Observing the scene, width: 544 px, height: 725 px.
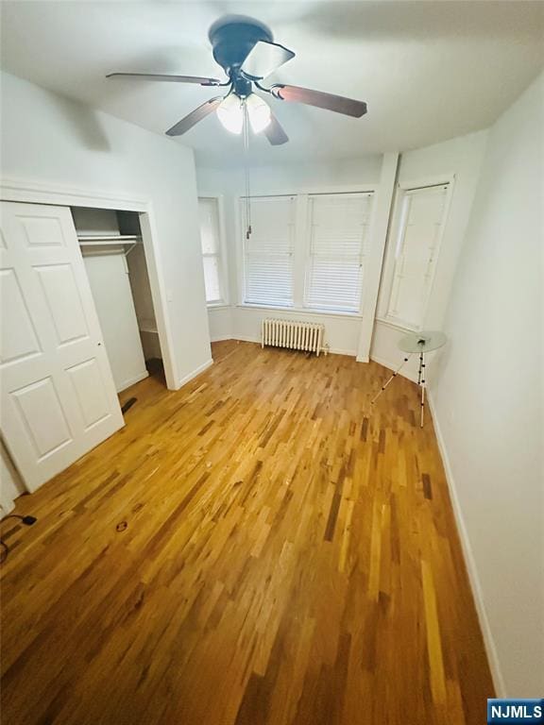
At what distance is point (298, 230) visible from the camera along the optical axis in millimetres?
4047

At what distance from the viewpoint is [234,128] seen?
1.59 m

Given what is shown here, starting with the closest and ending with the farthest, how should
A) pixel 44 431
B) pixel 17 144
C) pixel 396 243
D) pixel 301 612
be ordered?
pixel 301 612
pixel 17 144
pixel 44 431
pixel 396 243

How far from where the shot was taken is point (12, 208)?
171cm

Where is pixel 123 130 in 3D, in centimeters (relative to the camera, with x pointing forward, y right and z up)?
(232, -130, 202)

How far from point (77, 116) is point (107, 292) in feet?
5.12

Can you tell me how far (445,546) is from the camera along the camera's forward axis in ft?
5.61

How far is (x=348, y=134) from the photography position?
2.61m

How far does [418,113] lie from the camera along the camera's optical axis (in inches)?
86.0

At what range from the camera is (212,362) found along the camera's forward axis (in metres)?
4.14

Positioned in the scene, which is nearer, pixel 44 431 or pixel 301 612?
pixel 301 612

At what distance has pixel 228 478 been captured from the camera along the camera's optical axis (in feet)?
7.14

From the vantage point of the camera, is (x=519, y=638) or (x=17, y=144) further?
(x=17, y=144)

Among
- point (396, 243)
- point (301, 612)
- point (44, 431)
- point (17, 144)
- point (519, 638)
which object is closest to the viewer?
point (519, 638)

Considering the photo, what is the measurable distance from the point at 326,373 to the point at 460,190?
8.30 ft

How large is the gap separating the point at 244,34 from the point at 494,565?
9.59 ft

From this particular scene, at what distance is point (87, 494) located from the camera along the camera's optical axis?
204cm

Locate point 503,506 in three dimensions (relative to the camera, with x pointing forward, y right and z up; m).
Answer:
(1.36, 1.19, -0.74)

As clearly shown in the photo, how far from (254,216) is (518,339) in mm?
3923

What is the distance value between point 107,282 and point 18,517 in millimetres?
2334

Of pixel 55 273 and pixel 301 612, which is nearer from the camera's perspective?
pixel 301 612

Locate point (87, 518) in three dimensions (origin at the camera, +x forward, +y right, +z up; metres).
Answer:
(1.86, -1.29, -1.09)

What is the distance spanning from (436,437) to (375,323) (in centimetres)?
199
